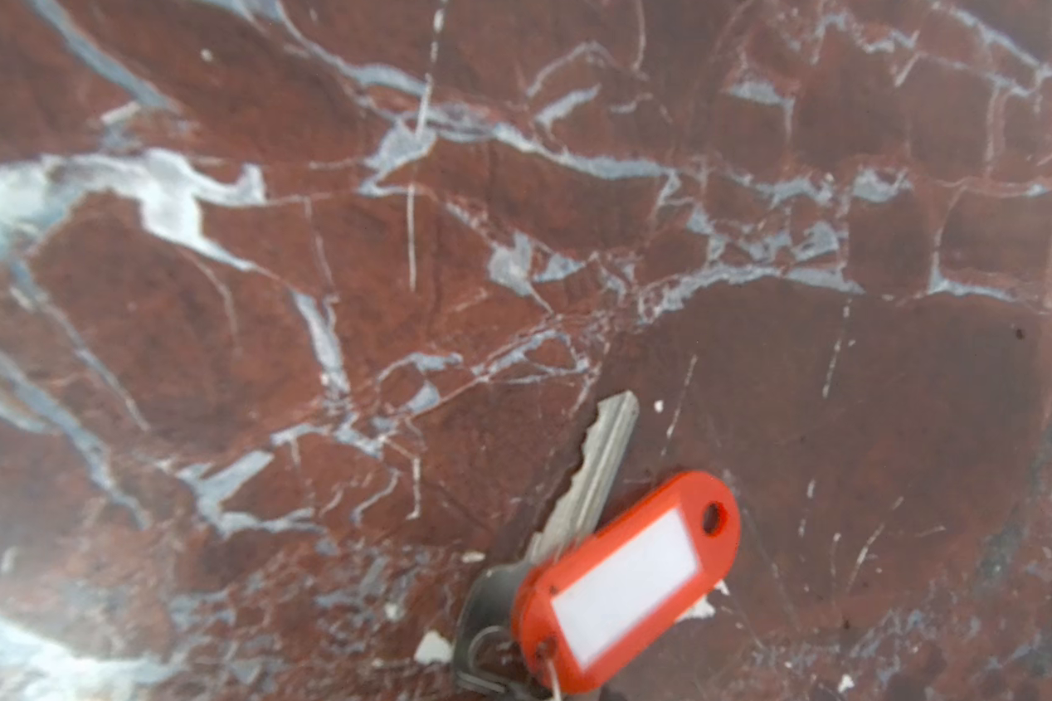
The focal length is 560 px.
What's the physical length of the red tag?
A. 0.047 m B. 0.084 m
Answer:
A. 0.047 m
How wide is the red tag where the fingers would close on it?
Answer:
0.020 m
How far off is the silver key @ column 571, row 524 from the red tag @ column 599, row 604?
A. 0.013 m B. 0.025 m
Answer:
A. 0.013 m
